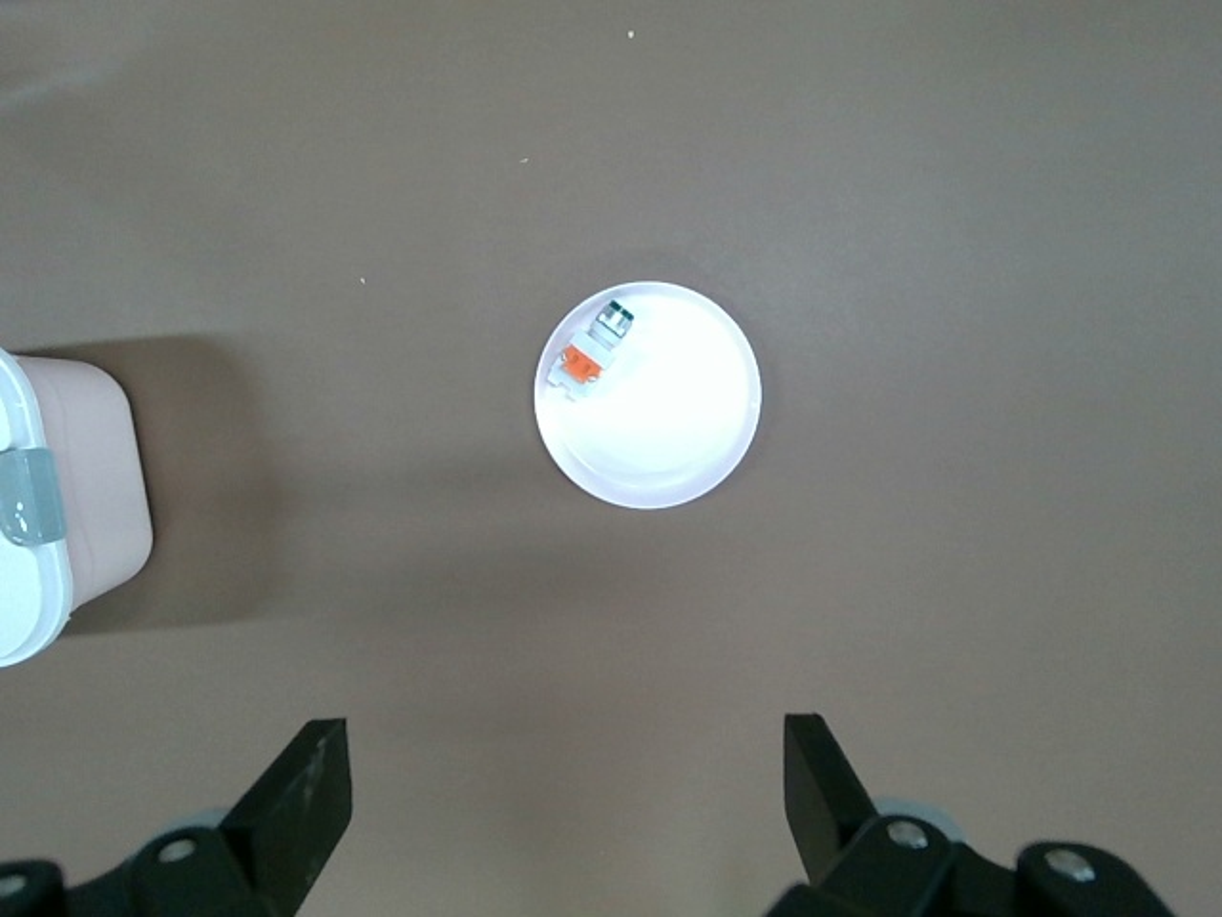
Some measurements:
Query: How wide is the white plate, so I know how far to open the claw? Tell me briefly.
Result: The white plate measures 18.5 centimeters across.
Query: What's the distance from my viewpoint to the white plate? Tell me briefly.
Result: Measured from the camera, the white plate is 61.9 centimeters away.
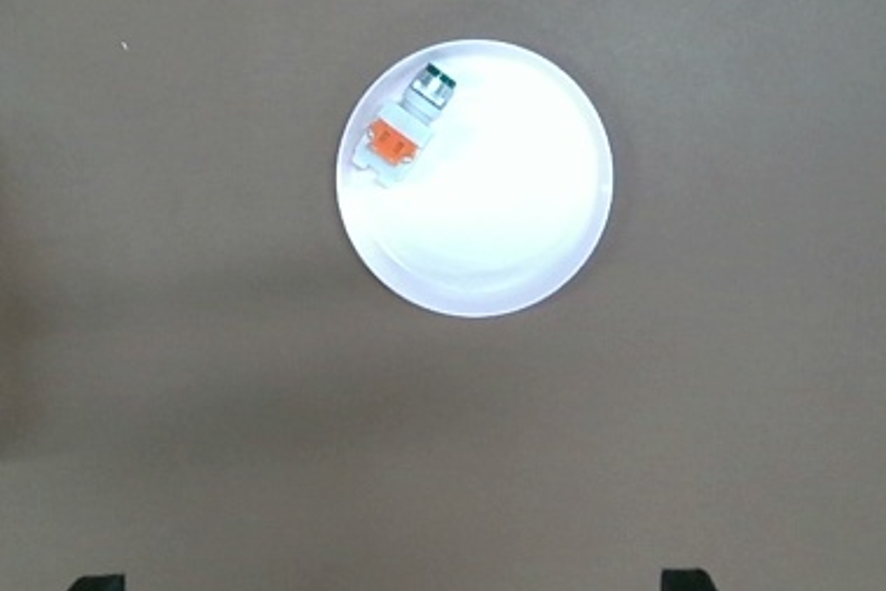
Query: What's the distance from my viewpoint to the white plate? Tell me briefly.
Result: Measured from the camera, the white plate is 61.8 centimeters away.
